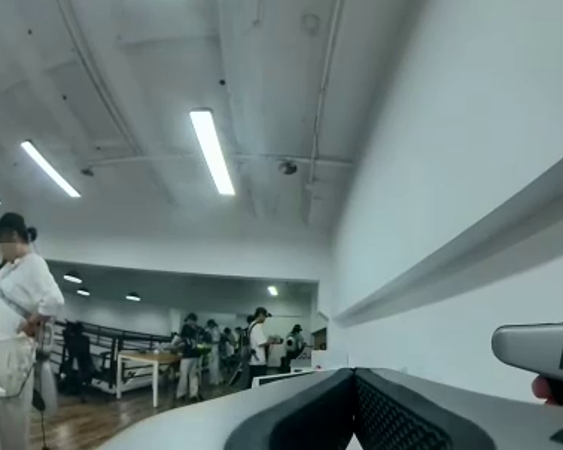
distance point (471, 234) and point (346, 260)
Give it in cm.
180.1 cm
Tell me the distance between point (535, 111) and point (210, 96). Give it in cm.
264.8 cm
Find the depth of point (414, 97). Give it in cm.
100.3 cm
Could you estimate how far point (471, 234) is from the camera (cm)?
56.8 cm
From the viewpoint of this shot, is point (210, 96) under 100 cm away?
no
